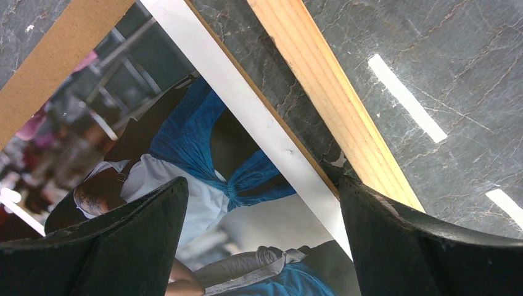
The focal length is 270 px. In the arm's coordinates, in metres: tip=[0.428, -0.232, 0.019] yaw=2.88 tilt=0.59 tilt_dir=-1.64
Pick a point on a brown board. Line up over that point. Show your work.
Brown board: pixel (55, 58)
Spot straight below the gripper: (262, 181)
Offset right in the picture: about -0.102 m
Offset up in the picture: about 0.066 m
Picture right, in the arm's axes = (cos(yaw), sin(yaw)) = (cos(2.88), sin(2.88)) = (-0.966, 0.259)
Picture up, in the arm's axes = (-sin(yaw), cos(yaw)) = (-0.259, -0.966)
Move = offset right * picture right + offset up * picture up = -0.102 * (-0.966, 0.259) + 0.066 * (-0.259, -0.966) = (0.081, -0.090) m
New position = tip + move = (0.428, -0.232) + (0.081, -0.090) = (0.509, -0.322) m
Length of the move = sqrt(0.081^2 + (-0.090)^2) = 0.121 m
Lined up to begin with (within 0.02 m)? 0.121 >= 0.02, so no
